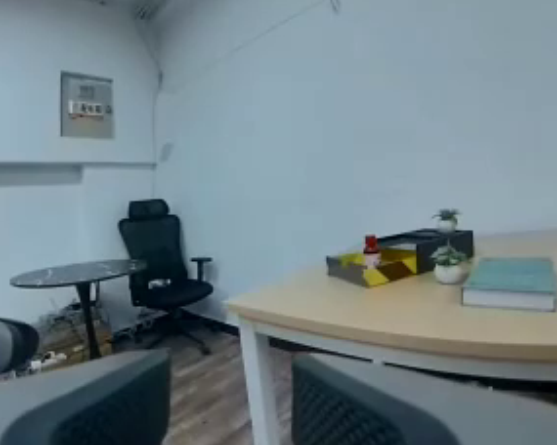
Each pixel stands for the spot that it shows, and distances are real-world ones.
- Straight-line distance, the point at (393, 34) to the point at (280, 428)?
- The actual distance between the point at (393, 34) and the point at (280, 428) is close to 1.98 meters.
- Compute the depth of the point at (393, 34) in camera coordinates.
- The point at (393, 34) lies at roughly 1.33 meters from the camera.
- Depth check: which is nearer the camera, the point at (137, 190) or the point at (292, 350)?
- The nearer to the camera, of the point at (137, 190) and the point at (292, 350), is the point at (292, 350).
